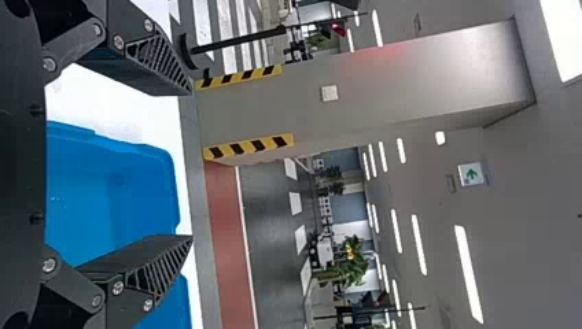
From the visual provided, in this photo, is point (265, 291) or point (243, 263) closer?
point (243, 263)

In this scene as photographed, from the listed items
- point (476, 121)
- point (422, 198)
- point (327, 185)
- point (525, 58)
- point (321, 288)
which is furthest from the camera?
point (327, 185)

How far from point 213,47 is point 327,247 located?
25.203 ft

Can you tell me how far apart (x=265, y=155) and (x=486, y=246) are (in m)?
2.757

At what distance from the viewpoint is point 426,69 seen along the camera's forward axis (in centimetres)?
240.2

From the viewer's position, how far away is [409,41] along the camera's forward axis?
8.051 ft

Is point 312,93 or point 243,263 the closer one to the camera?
point 312,93

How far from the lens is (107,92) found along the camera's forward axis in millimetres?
473

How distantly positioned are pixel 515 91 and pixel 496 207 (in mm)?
1340

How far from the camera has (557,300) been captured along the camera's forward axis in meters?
2.383

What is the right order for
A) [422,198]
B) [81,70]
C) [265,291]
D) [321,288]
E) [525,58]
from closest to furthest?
1. [81,70]
2. [525,58]
3. [265,291]
4. [422,198]
5. [321,288]

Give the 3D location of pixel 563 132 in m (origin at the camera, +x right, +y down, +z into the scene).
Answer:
(1.840, -0.213, 2.031)

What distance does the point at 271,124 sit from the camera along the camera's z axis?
2.525 metres

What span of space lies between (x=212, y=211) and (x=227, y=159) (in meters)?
0.500

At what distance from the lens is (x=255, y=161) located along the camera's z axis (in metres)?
3.136

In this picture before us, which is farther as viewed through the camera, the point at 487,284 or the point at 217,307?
the point at 487,284

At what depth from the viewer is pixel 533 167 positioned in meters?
2.400

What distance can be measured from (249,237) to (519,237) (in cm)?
280.1

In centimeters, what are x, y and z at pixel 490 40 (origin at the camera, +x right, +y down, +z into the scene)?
(155.7, -98.2, 235.6)

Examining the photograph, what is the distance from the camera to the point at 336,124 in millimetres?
2446

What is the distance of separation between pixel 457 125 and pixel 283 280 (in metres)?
3.626

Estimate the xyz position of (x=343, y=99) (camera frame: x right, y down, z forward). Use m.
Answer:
(0.399, -0.529, 2.466)

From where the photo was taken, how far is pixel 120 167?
441 millimetres
